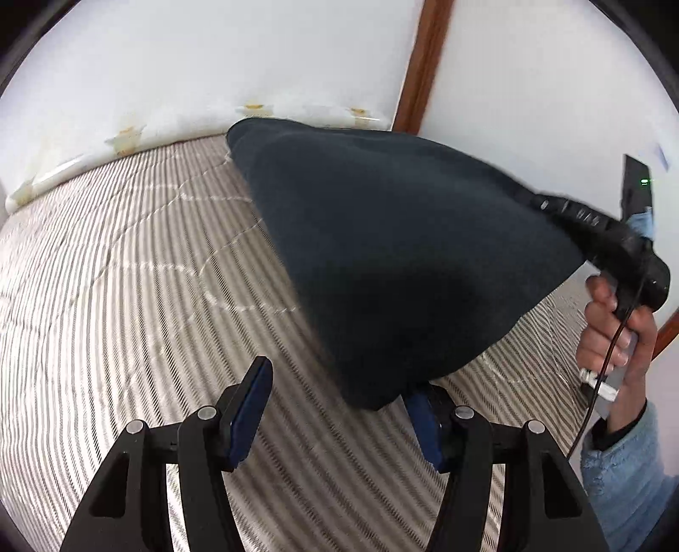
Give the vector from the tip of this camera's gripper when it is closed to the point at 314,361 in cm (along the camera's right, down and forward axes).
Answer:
(-1.1, 0.4, 1.8)

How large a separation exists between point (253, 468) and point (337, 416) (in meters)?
0.052

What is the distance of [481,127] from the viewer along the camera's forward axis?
0.471m

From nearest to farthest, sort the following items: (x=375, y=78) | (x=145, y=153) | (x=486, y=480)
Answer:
1. (x=486, y=480)
2. (x=145, y=153)
3. (x=375, y=78)

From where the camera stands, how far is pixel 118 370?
114 millimetres

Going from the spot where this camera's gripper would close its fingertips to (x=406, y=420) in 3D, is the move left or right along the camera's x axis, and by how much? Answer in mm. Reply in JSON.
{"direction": "right", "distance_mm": 41}

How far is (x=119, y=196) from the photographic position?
22.3 cm

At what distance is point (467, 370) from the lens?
16.7 cm

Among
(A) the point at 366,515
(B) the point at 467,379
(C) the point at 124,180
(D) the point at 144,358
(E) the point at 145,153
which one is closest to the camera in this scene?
(A) the point at 366,515

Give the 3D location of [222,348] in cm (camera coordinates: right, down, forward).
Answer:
(-6.6, 3.2, 14.3)

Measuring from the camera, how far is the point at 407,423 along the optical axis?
0.131 m

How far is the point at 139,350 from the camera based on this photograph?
0.126m

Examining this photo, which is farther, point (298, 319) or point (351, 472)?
point (298, 319)

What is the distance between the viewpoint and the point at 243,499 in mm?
89

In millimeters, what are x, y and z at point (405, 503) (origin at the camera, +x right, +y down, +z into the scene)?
(36, 106, 99)

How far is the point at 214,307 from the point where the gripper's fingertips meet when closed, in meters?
0.087

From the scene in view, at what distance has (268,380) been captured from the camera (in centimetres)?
10.4

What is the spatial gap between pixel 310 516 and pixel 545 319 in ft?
0.936

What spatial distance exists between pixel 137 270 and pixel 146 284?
22 mm

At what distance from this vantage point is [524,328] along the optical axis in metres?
0.205

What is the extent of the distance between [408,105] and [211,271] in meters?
0.699

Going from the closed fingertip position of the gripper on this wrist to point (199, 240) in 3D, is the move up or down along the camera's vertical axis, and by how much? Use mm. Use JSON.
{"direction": "up", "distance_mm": 80}

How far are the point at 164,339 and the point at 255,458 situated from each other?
90 millimetres

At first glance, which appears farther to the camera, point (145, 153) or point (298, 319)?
point (145, 153)

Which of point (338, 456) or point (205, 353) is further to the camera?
point (205, 353)

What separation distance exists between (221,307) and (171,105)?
0.441m

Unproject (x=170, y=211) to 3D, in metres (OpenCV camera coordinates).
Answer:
(-0.164, -0.083, 0.217)
